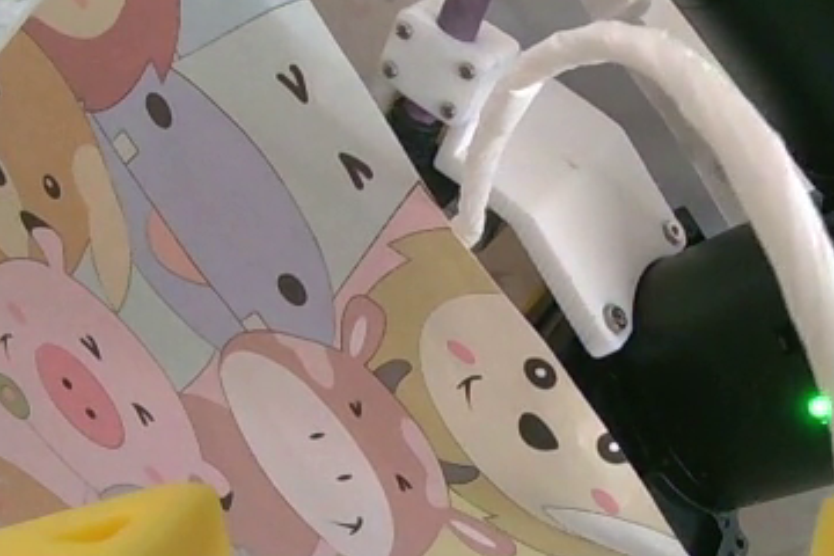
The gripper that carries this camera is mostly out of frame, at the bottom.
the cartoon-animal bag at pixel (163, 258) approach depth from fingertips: 0.07 m
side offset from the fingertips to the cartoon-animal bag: Left: 0.07 m
